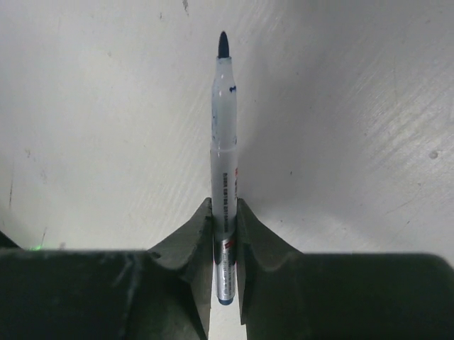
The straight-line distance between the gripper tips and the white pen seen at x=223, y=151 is 2.0 in.
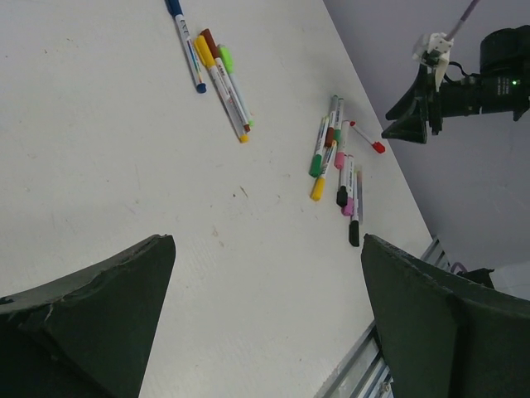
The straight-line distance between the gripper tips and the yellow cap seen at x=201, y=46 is 12.9 in.
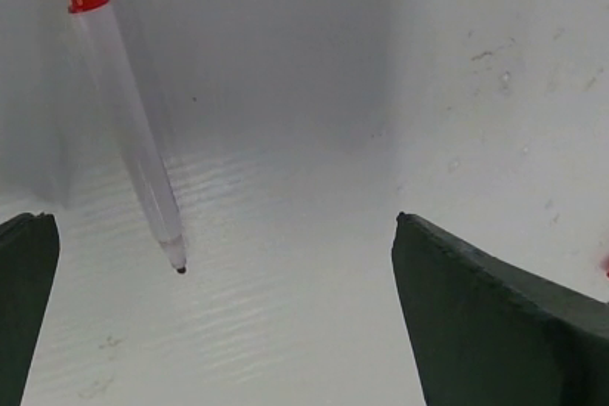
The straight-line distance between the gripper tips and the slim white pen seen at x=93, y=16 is 2.4 in.
